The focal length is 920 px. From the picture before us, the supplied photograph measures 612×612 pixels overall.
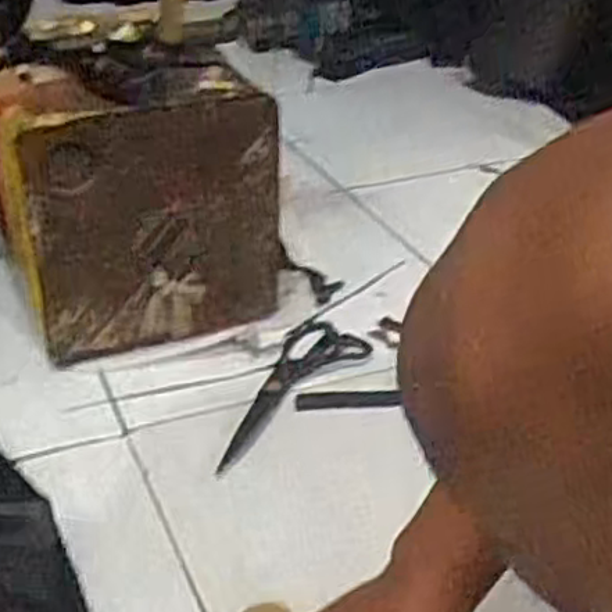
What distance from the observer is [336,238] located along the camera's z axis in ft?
3.431

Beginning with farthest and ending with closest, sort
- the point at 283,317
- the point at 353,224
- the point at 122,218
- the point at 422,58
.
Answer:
the point at 422,58
the point at 353,224
the point at 283,317
the point at 122,218

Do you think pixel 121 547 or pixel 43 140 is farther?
pixel 43 140

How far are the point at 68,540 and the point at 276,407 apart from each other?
0.226 metres

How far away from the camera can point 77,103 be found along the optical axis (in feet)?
2.768

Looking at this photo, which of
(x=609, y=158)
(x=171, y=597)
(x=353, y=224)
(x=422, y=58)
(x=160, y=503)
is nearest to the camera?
(x=609, y=158)

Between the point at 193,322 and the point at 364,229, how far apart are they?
0.301 metres

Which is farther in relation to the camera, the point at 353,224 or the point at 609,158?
the point at 353,224

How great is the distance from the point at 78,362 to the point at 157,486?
0.187m

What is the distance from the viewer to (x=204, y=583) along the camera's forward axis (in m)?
0.627

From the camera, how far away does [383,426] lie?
0.788 metres

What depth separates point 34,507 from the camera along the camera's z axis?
67.3 centimetres

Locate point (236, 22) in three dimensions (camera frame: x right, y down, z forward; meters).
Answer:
(-0.071, -0.288, 0.955)

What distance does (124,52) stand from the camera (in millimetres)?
858

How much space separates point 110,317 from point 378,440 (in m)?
0.270

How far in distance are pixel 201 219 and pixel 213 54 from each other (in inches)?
9.14

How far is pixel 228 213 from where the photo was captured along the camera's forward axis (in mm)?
859

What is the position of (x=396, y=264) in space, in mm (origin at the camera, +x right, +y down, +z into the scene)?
(101, -46, 1044)

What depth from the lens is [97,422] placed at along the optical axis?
779 mm

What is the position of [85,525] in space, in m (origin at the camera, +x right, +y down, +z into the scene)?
(-0.164, 0.162, 0.666)

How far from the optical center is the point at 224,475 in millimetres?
728

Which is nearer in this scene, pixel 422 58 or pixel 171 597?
pixel 171 597

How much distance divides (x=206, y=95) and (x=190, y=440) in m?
0.297
